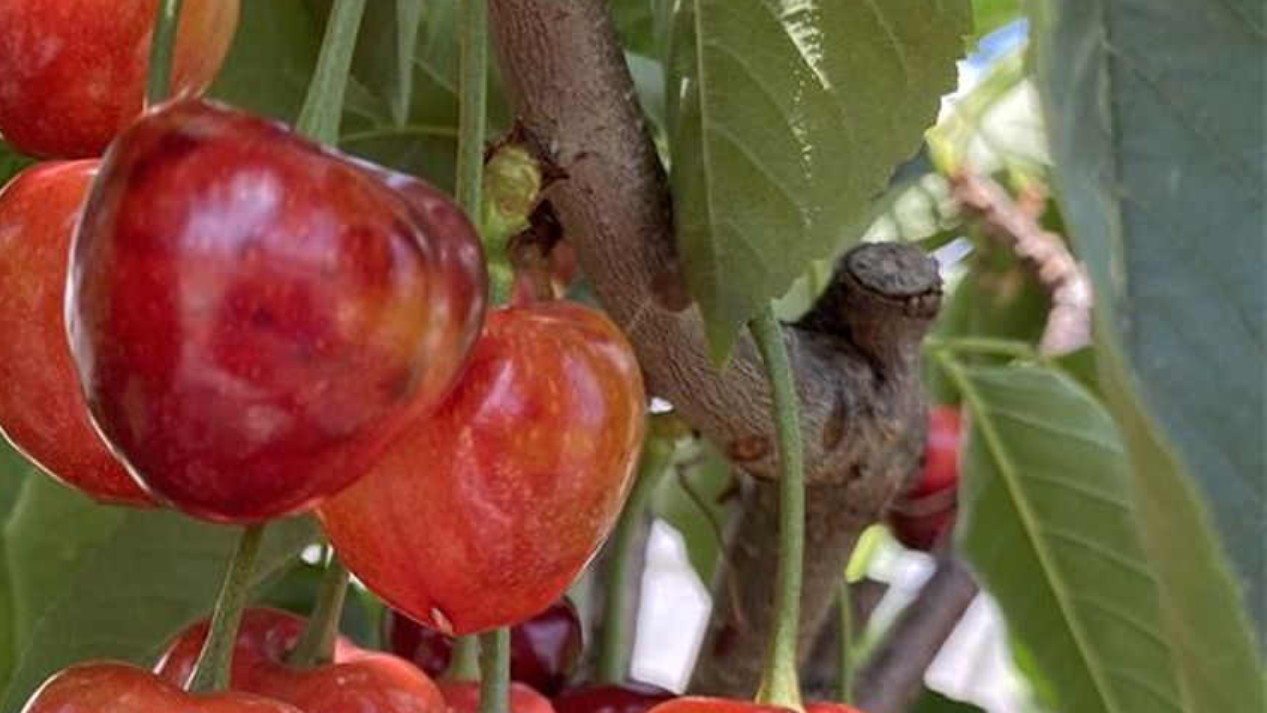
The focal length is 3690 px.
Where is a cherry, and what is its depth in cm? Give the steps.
Pixel: (261, 309)
Edges: (77, 237), (450, 382)
Apparent span = sqrt((450 - 77)**2 + (382 - 237)**2) = 400 px
True span ~ 2.3 cm
Distance from the camera = focal length * true span / apparent span = 3690 * 2.3 / 400 = 21.2 cm
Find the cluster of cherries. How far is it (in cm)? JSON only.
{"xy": [403, 471], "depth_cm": 23.1}
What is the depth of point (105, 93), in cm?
23.8
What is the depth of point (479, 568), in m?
0.231
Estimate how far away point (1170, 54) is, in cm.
20.4
